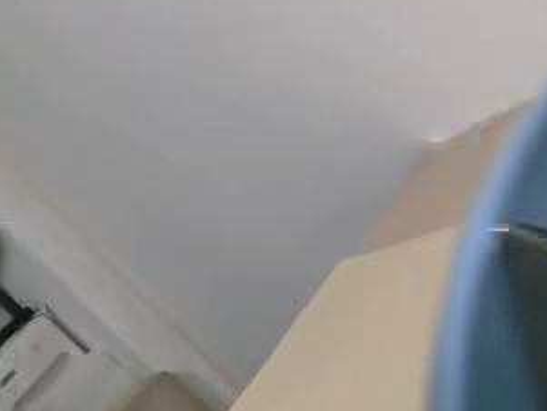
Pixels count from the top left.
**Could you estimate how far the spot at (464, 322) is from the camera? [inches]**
~3.8 inches

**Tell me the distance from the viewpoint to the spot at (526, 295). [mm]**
~101 millimeters

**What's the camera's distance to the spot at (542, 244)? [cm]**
~9.9 centimeters

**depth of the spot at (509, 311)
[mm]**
~103 millimeters

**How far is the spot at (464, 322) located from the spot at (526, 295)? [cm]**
~1.0 centimeters

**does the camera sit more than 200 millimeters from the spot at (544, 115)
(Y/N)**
N

